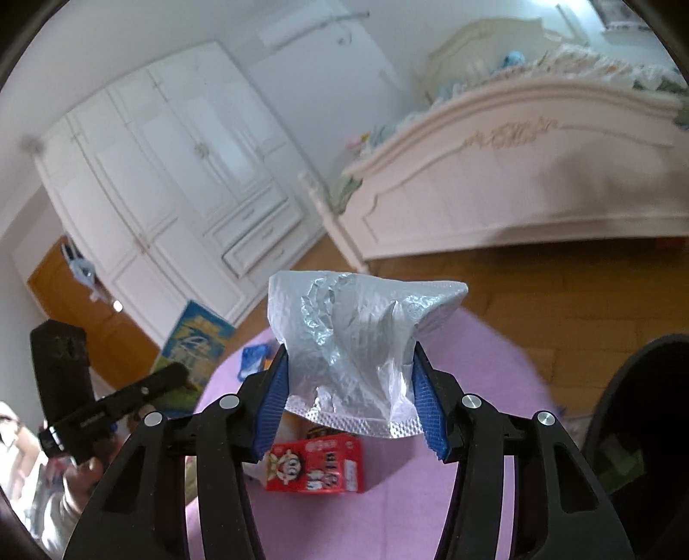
Q: Guess how far point (510, 359) is from the lens. In centimetres, please.
A: 18.6 centimetres
Q: Guess how far point (419, 185) is from the lens. In centimetres, please.
A: 94.6 centimetres
Q: Guess how far point (438, 471) is from the lens. In centimetres, please.
A: 15.4 centimetres
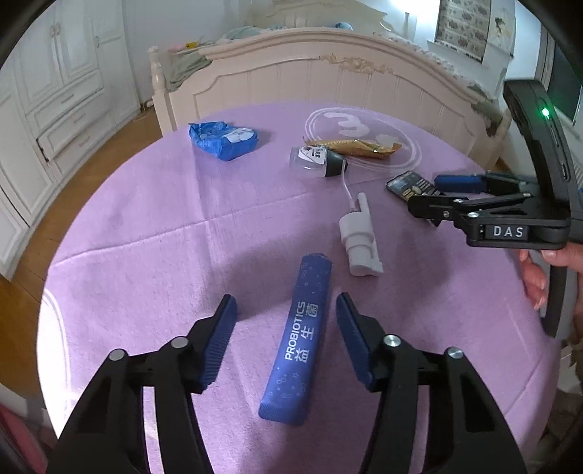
Q: Guess how far point (386, 189) is from the lens. In centimetres, please.
A: 19.1 centimetres
Q: Guess how far point (288, 209) is from the lens. In centimetres, please.
A: 17.2 centimetres
Q: Guess how far point (422, 308) is from the lens. In centimetres, please.
A: 12.7 centimetres
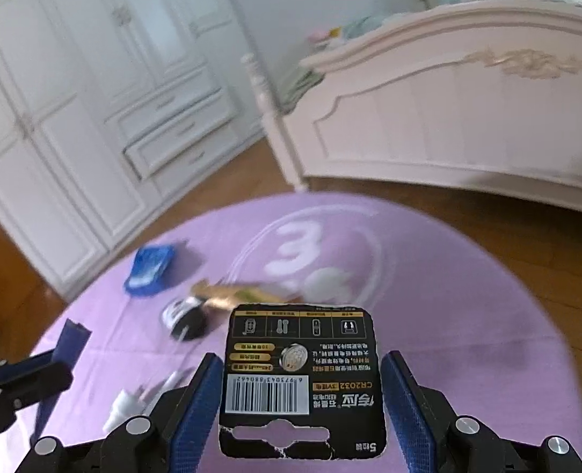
Q: Guess how far point (255, 171) is from the lens. In centimetres, please.
A: 212.2 centimetres
Q: Guess how far point (226, 55) is from the lens. In centimetres, please.
A: 233.1 centimetres
Q: Guess how far point (232, 89) is from the lens. In centimetres, please.
A: 242.8 centimetres
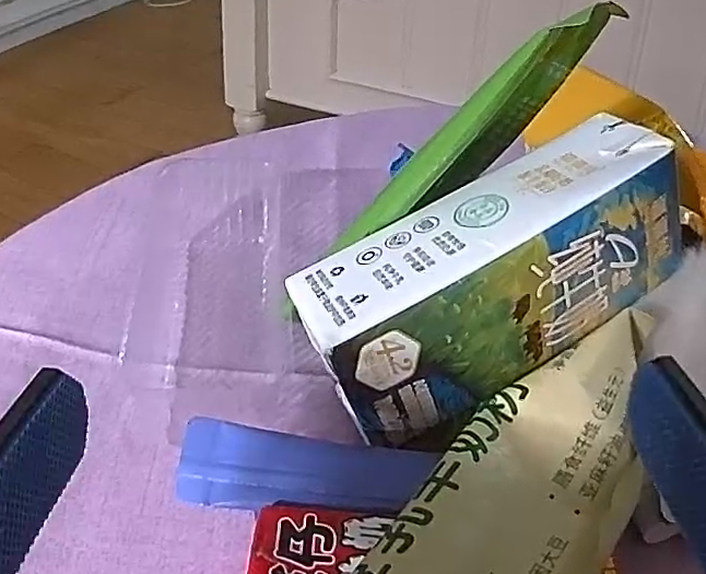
Q: Guess how far point (203, 359) is from the lens. In centimetres, please.
A: 22.7 centimetres
Q: Guess how far point (426, 22) is from the lens. In centimetres, please.
A: 110.5 centimetres
Q: Guess how far point (628, 280) is from the lens. In centimetres, please.
A: 18.6 centimetres
